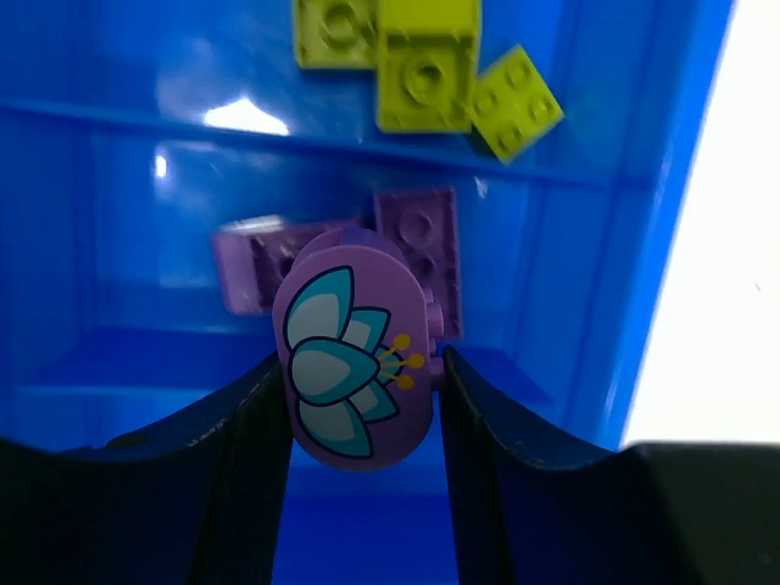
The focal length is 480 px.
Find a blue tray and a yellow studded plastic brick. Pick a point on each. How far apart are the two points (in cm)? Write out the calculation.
Blue tray: at (196, 145), depth ≈ 18.6 cm
Yellow studded plastic brick: at (516, 110), depth ≈ 18.1 cm
Offset in the image plane ≈ 12.4 cm
Depth offset = 18.6 − 18.1 = 0.5 cm
Straight-line distance = √(offset in the image plane² + depth offset²) = √(12.4² + 0.5²) = 12.4 cm
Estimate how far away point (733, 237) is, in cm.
23.9
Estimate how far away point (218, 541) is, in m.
0.080
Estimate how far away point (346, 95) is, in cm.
18.9
